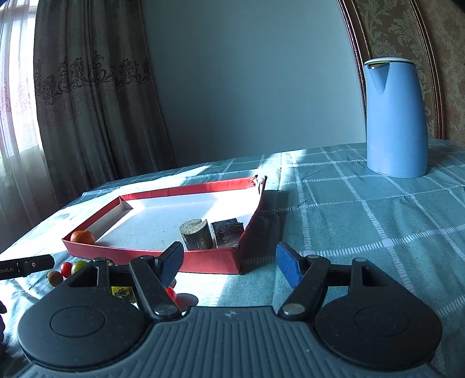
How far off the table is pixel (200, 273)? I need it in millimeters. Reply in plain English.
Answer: Relative to the table, the height of pixel (200, 273) is 0 millimeters.
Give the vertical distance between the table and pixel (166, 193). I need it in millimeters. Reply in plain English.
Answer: Relative to the table, the height of pixel (166, 193) is 24 millimeters.
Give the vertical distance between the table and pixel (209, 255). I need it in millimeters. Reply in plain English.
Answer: Measured up from the table, pixel (209, 255) is at 26 millimeters.
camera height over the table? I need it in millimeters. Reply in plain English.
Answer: The lens's height over the table is 150 millimeters.
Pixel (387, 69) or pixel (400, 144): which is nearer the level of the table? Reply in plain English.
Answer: Of pixel (387, 69) and pixel (400, 144), pixel (400, 144) is lower.
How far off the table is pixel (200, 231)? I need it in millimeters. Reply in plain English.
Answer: Relative to the table, the height of pixel (200, 231) is 29 millimeters.
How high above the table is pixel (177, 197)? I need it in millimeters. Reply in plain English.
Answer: Relative to the table, the height of pixel (177, 197) is 15 millimeters.
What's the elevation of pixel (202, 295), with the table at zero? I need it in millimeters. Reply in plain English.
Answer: Pixel (202, 295) is 0 millimeters above the table.
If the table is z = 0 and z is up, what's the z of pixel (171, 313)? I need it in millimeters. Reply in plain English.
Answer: Pixel (171, 313) is 102 millimeters above the table.
